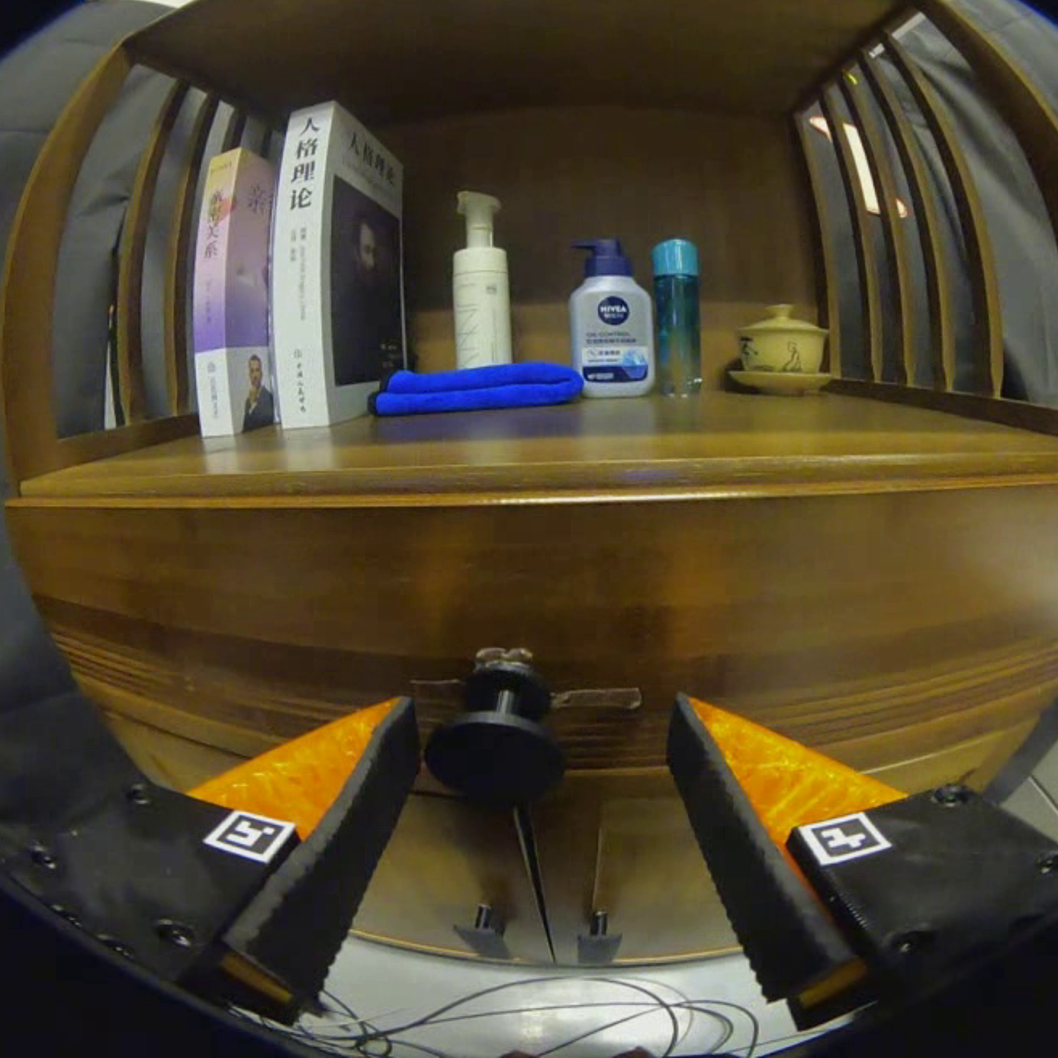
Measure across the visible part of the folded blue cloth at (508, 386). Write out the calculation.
True span ≈ 13.4 cm
Edge pixels: (376, 396), (583, 381)
Span in pixels = √((583 - 376)² + (396 - 381)²) = 208 px
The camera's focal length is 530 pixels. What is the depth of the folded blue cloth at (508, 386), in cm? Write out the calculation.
Distance from the camera = focal length · true span / span in pixels = 530 · 13.4 / 208 = 34.1 cm
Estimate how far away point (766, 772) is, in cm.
9.8
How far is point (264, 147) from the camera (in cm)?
25.1
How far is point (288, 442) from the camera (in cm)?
22.4
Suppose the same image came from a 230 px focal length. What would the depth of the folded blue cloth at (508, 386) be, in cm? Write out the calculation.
Distance from the camera = focal length · true span / span in pixels = 230 · 13.4 / 208 = 14.8 cm
